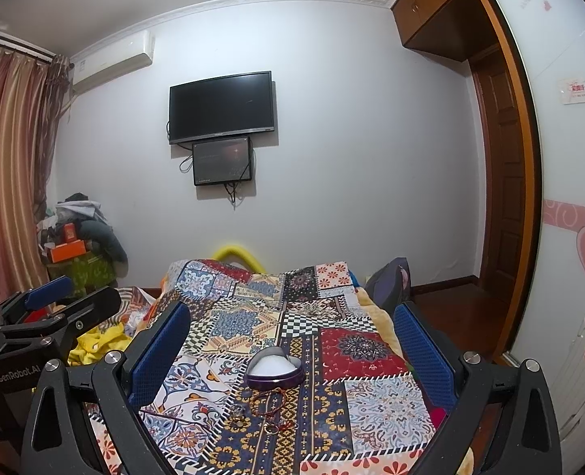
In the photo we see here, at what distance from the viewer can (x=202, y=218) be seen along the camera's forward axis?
165.6 centimetres

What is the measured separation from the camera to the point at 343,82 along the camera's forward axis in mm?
1502

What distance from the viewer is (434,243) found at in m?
1.776

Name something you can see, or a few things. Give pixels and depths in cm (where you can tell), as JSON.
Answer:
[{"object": "ring", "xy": [270, 428]}, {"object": "tin", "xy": [274, 369], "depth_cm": 40.7}, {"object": "bracelet", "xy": [268, 403]}]

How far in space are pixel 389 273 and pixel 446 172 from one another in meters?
0.943

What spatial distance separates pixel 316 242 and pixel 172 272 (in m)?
1.036

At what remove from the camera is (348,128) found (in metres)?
1.573

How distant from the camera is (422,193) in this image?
5.530 feet

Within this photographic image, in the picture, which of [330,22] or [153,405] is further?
[330,22]

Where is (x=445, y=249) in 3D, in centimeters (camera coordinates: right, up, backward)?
(126.6, -10.1, -179.4)

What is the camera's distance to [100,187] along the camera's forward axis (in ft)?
5.090

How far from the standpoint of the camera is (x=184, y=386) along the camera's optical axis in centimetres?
34.9

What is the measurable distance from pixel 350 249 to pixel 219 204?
0.957 metres

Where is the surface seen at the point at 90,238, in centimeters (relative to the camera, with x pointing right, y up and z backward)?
(-144.3, -1.1, -136.5)

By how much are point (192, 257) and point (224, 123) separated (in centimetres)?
95.9

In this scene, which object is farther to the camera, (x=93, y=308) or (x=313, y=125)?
(x=313, y=125)

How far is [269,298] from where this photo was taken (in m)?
0.882

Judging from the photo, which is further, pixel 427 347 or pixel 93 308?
pixel 93 308
